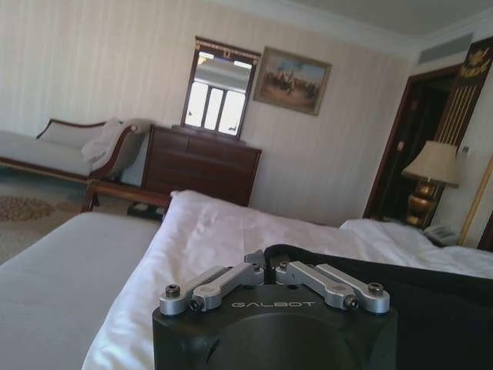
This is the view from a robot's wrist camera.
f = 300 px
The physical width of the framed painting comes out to 0.80 m.
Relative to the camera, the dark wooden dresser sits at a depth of 3.19 m.
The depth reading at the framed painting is 3.52 m.
